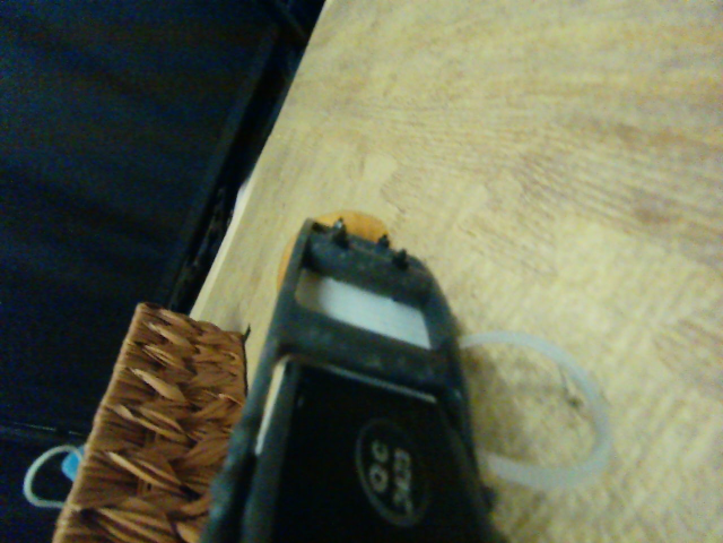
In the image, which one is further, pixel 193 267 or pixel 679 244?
pixel 193 267

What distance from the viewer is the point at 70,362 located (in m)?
0.550

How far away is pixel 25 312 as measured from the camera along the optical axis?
1.656 feet

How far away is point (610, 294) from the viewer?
0.080 m

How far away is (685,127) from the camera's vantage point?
0.077 metres

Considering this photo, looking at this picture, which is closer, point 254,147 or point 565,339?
point 565,339

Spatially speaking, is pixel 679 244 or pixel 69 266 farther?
pixel 69 266

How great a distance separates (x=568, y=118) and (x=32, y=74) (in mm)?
573

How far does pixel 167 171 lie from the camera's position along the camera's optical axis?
20.56 inches

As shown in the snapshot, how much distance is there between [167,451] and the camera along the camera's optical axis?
187 mm

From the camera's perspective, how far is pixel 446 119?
0.156m

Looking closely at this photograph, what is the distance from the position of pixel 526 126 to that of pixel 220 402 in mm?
229

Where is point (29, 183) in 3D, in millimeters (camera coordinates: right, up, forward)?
(-385, 96, 465)

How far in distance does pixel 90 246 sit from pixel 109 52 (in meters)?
0.265

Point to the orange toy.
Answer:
(364, 226)

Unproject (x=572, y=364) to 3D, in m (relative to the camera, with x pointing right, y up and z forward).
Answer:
(0.060, -0.026, 0.083)

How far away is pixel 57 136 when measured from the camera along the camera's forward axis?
460 mm

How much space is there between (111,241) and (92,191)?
7.5 centimetres
